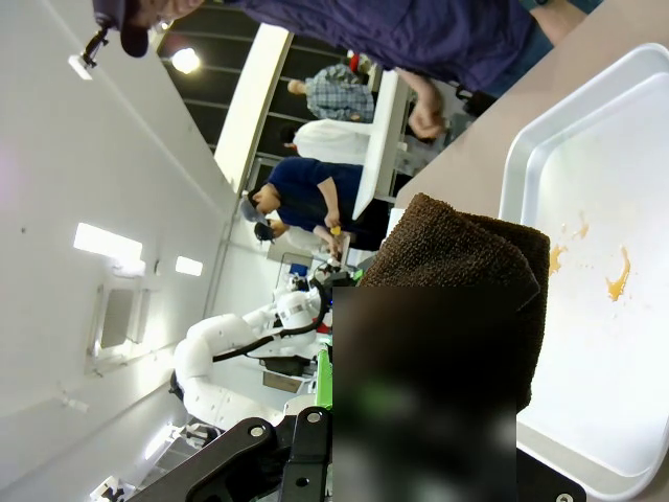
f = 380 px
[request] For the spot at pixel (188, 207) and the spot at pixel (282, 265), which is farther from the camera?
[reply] The spot at pixel (282, 265) is further away.
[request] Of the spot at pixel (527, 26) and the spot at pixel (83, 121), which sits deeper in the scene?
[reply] My answer is the spot at pixel (83, 121).
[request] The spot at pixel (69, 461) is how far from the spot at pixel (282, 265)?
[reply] Estimated: 4.07 meters.
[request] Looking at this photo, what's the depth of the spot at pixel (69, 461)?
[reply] The spot at pixel (69, 461) sits about 2.14 meters away.
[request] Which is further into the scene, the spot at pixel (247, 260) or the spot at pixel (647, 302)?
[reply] My answer is the spot at pixel (247, 260).
